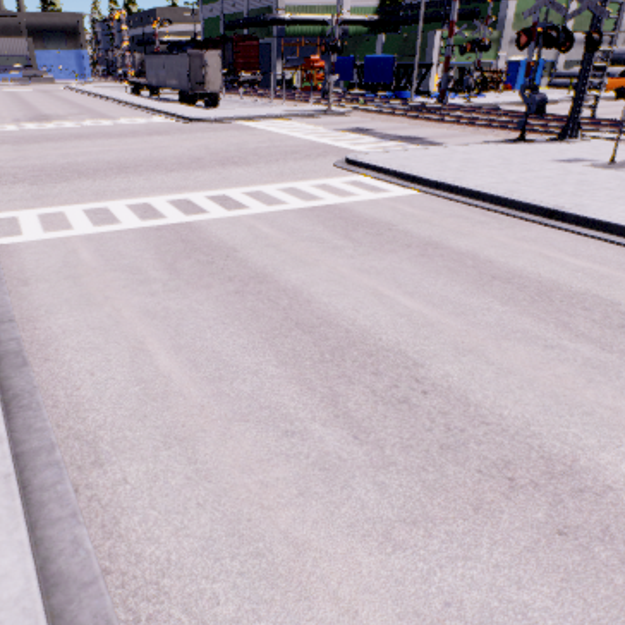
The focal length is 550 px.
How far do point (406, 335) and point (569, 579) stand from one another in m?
3.87

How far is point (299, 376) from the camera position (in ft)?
20.5

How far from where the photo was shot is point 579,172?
16.8m

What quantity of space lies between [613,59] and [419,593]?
70.9 metres

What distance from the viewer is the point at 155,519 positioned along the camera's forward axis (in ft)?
13.5

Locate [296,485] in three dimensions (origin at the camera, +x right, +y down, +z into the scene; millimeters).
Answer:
(-150, 1481, 4563)

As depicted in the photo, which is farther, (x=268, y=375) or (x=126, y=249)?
(x=126, y=249)

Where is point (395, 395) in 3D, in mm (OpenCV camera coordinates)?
(872, 917, 5955)

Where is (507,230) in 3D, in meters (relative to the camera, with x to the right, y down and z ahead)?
(3.97, -1.62, 12.08)

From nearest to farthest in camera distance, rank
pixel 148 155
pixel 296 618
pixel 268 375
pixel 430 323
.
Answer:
1. pixel 296 618
2. pixel 268 375
3. pixel 430 323
4. pixel 148 155

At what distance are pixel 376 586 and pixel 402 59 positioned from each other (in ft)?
200

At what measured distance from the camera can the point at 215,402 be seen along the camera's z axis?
569 centimetres

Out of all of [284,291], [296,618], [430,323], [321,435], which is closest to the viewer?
[296,618]

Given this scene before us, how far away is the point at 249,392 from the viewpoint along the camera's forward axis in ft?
19.4

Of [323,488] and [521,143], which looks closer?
[323,488]

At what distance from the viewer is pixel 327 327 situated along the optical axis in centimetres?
750

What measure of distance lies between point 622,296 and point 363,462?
19.4ft

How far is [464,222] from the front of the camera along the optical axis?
12.7 m

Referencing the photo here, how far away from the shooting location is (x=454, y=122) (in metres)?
30.0

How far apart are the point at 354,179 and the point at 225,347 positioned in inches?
450

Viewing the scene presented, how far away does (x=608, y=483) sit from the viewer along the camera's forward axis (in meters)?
4.80

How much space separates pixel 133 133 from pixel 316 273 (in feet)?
73.7

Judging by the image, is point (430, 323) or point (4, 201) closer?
point (430, 323)
